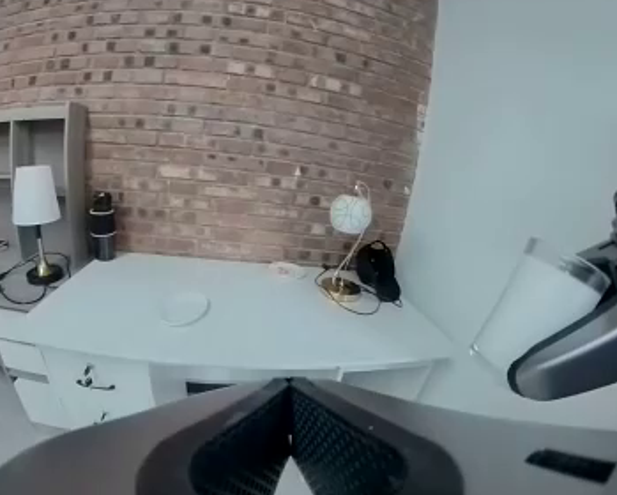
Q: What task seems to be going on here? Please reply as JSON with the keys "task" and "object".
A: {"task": "holding or moving a cup above the desk, perhaps to place or pour it", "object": "clear cup with white contents"}
Q: Is the dish located at (186, 312) less than 10 inches out from the lens?
A: no
Q: Please tell me the depth of point (276, 271) as seen from the camera.
A: 41.2 inches
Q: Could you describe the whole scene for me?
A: A white desk stands against a brick wall, next to a plain pale wall on the right. On and around it are a round white plate, lamps, a dark bottle and a black cap-like item. Dark gripper parts fill the bottom of the view, and at the right another gripper seems to be holding a clear cup with something white in it.
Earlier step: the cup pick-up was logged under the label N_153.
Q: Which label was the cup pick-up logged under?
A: It was N_153.
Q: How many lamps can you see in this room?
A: There are two lamps.
Q: How far does the camera sit from point (62, 266)?
A: 29.9 inches
